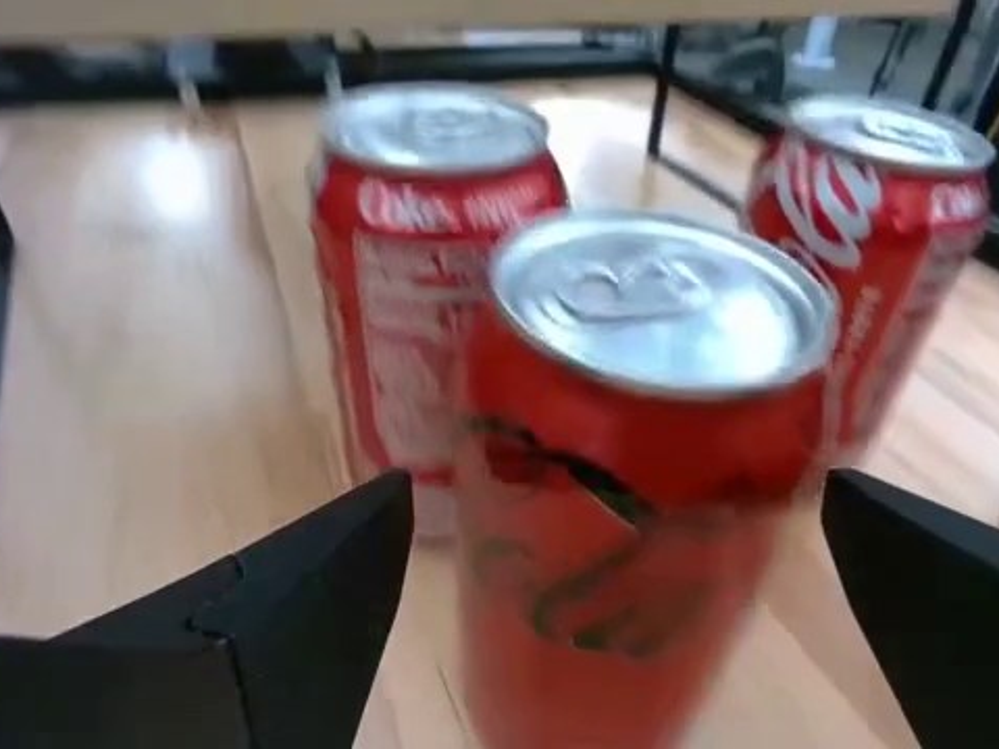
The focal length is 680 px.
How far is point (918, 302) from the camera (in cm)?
18.0
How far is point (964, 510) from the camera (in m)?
0.25
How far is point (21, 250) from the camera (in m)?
0.33
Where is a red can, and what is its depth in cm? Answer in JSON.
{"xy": [436, 173], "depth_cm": 14.2}
